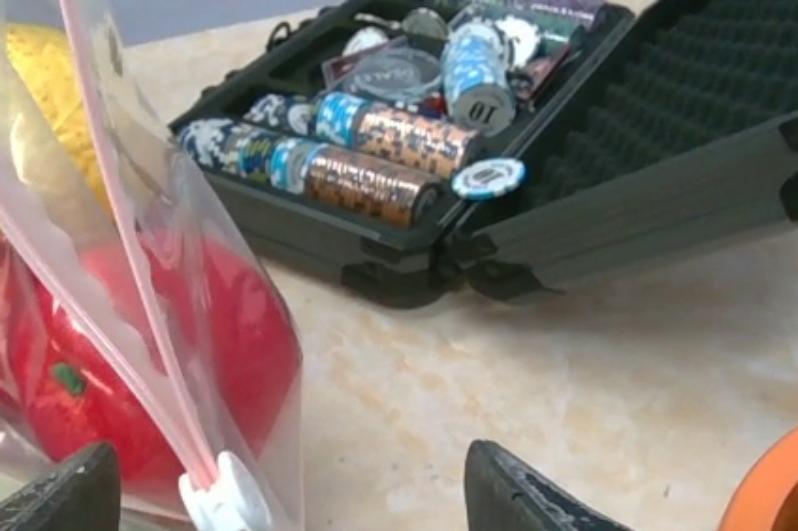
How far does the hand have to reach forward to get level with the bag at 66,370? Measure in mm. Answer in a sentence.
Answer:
Along where the gripper points, the separation between its tips and the bag at 66,370 is 53 mm.
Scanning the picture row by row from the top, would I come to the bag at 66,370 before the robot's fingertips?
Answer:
Yes.
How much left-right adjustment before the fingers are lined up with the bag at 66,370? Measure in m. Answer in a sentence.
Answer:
Compared with the fingertips, the bag at 66,370 sits off to the side by 0.060 m left.
